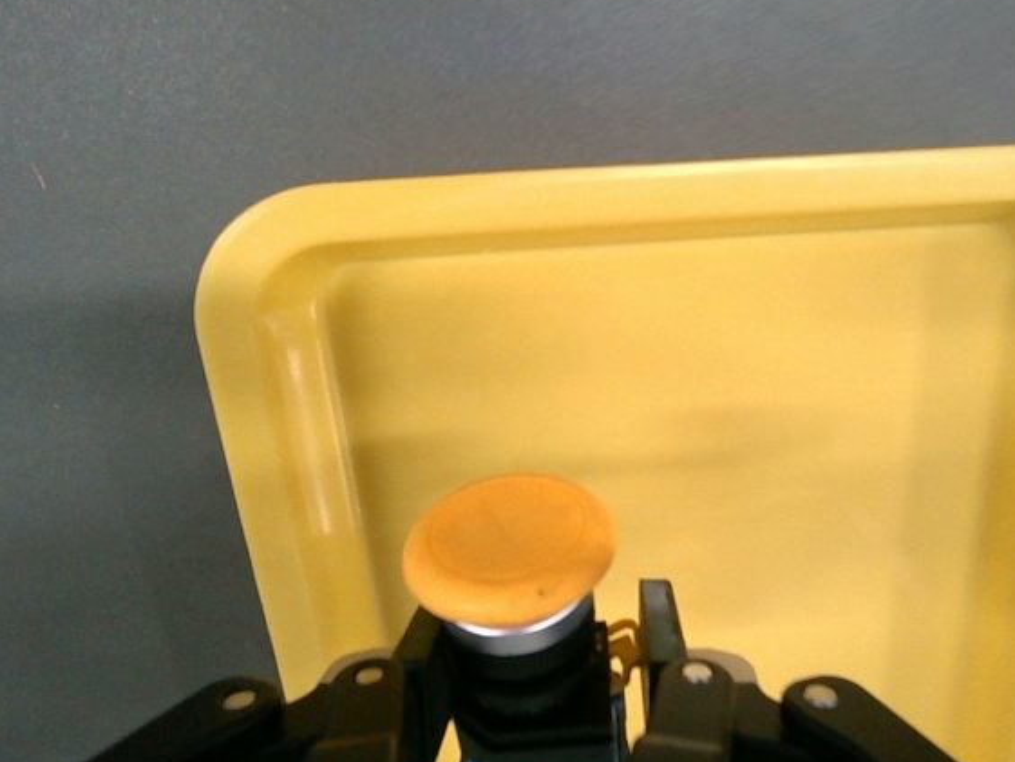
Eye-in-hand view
Which way the tray near [722, 395] moves to reach the cap near [507, 549], left or right in the image: left.
toward the tray near [722, 395], the camera-relative depth direction for the cap near [507, 549]: farther
The way the cap near [507, 549] must go, vertically in the frame, to land at the tray near [722, 395] is up.
